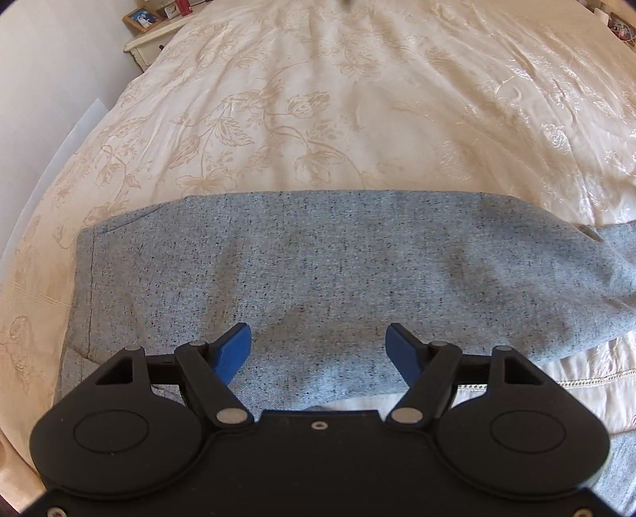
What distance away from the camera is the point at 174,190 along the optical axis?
1.103 ft

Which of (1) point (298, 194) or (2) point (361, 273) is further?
(1) point (298, 194)

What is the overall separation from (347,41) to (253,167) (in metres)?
0.356

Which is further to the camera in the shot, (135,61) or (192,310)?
(135,61)

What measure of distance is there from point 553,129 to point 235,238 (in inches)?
17.93

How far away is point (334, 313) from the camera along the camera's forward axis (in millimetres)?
211

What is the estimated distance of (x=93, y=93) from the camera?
3.218 ft

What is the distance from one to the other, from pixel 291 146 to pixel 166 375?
0.305m

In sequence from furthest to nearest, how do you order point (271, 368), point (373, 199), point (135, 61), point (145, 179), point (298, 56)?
point (135, 61) → point (298, 56) → point (145, 179) → point (373, 199) → point (271, 368)

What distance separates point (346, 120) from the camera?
0.343m

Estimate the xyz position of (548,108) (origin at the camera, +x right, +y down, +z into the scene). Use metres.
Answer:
(0.364, -0.244, 0.322)

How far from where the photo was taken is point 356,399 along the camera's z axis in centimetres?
20.8

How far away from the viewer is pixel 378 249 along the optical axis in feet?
0.752

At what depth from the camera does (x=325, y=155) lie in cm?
32.2

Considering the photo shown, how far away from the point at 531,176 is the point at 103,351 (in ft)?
1.712

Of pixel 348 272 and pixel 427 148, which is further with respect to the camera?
pixel 427 148

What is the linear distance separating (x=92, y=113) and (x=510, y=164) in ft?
5.467

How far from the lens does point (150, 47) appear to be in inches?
43.47

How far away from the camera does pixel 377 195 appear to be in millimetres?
241

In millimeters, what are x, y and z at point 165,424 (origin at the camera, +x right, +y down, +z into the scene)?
(-35, 37, 53)

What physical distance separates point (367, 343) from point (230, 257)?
0.131 m

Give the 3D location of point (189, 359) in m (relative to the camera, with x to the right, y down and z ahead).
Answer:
(-0.043, 0.032, 0.087)

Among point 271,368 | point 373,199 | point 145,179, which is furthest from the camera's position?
point 145,179
